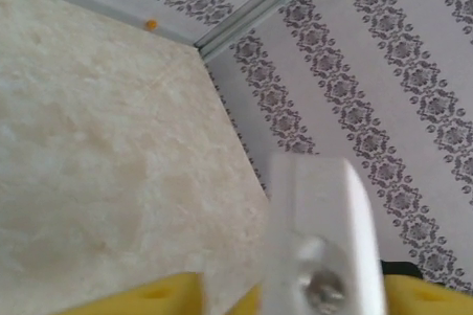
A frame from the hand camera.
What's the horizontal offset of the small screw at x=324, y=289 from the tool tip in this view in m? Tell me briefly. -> Something like 0.006 m to the right.
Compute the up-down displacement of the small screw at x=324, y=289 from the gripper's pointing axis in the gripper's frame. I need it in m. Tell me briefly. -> Around 0.017 m up, I think.
